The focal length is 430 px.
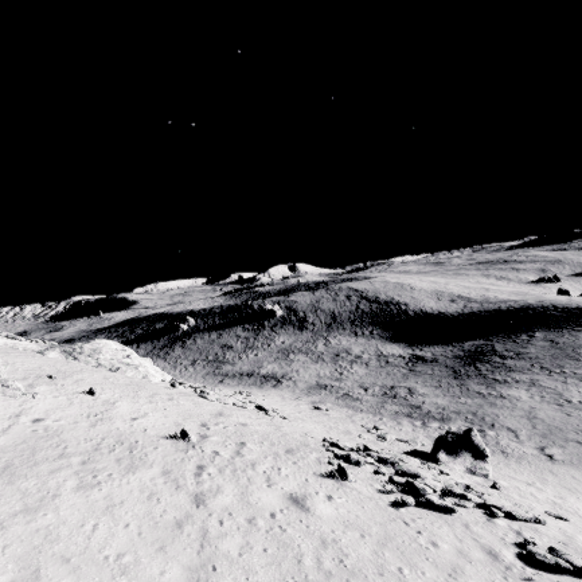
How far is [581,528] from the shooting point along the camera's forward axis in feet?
59.0

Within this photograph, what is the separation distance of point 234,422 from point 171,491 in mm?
10068

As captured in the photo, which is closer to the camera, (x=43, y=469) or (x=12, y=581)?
(x=12, y=581)

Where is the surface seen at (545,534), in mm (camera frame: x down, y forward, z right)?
(8056, 15476, 8404)

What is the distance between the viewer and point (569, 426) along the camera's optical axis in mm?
33480

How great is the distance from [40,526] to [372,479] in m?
12.1

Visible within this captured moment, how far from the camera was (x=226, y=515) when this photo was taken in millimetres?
12905

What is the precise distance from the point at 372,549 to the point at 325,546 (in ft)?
4.20

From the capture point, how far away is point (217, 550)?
440 inches

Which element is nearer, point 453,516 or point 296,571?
point 296,571

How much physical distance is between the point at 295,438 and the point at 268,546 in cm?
1159

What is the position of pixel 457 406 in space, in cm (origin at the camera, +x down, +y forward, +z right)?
(1071, 4212, 1545)

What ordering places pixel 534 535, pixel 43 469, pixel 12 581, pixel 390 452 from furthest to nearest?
pixel 390 452 → pixel 534 535 → pixel 43 469 → pixel 12 581

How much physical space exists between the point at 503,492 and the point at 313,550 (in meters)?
14.2

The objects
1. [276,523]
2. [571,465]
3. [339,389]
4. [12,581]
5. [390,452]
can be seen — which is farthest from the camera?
[339,389]

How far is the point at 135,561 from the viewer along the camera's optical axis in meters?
10.2

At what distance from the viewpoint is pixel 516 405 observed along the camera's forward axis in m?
39.9

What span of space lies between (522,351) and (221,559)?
2296 inches

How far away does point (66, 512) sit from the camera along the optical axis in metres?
11.7

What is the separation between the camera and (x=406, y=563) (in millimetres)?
11747

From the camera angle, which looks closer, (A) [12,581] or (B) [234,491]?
(A) [12,581]

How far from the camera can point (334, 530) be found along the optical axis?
12958 mm

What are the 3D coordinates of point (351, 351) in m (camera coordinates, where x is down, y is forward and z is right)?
(10.66, 78.71, 10.55)
